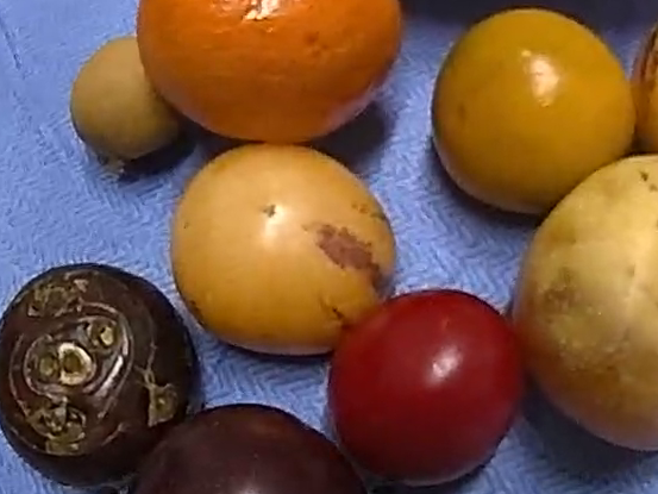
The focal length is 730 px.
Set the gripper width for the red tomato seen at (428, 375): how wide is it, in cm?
3
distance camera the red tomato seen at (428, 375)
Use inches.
4
